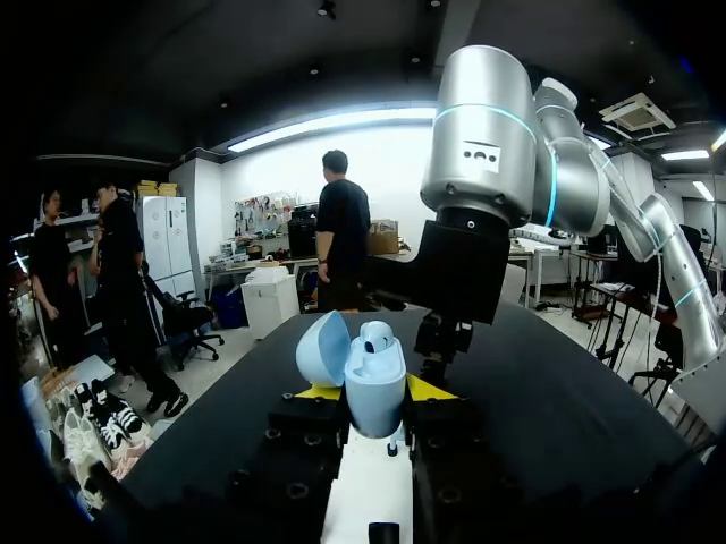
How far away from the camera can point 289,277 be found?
2.25m

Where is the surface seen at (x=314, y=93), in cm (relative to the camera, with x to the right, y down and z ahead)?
(-84.1, -249.7, 228.2)

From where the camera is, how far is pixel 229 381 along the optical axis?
0.34 meters

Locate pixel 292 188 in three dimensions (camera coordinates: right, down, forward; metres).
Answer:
(-1.243, -1.378, 3.050)

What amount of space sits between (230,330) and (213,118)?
3.26 meters

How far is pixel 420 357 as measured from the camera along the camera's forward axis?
41.4cm

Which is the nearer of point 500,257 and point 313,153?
point 500,257

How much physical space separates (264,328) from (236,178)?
8.576 ft

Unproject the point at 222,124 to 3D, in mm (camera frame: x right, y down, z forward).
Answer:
(-2351, -2426, 2392)

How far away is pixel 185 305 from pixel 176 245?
4.239 ft

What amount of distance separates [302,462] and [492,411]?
0.924 feet

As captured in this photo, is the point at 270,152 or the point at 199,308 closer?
the point at 199,308

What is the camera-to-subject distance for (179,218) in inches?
93.51

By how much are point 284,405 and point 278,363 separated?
391 millimetres

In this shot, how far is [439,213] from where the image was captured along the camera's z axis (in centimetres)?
17.7

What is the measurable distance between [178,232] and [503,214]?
12.071ft

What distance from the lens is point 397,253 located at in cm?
242.3

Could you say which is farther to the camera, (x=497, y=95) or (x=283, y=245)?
(x=283, y=245)

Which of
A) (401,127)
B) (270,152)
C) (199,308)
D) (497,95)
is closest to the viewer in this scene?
(497,95)

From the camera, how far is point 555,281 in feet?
9.78

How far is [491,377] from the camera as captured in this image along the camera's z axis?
0.32 meters

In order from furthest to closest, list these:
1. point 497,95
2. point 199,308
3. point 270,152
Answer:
point 270,152
point 199,308
point 497,95

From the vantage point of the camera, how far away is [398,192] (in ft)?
9.71
